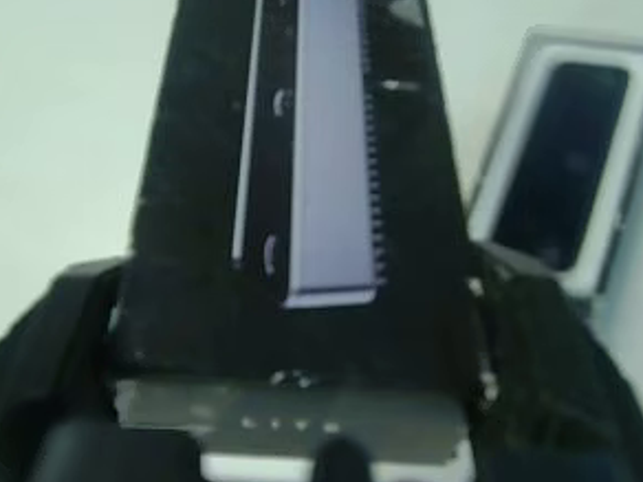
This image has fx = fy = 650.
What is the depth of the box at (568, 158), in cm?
23.0
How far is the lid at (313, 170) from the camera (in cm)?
11.1
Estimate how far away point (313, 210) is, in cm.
10.6
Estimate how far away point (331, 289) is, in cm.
9.8
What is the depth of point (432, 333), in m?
0.095
